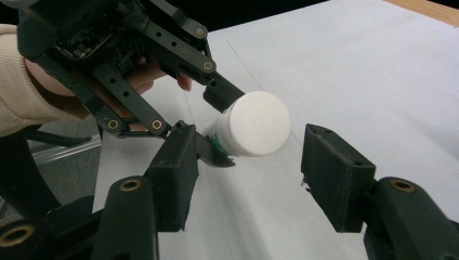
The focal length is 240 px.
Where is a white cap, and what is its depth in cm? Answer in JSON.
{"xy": [256, 131], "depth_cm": 9.7}
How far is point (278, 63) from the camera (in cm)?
33.1
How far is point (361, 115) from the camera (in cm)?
24.0
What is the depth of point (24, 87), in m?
0.16
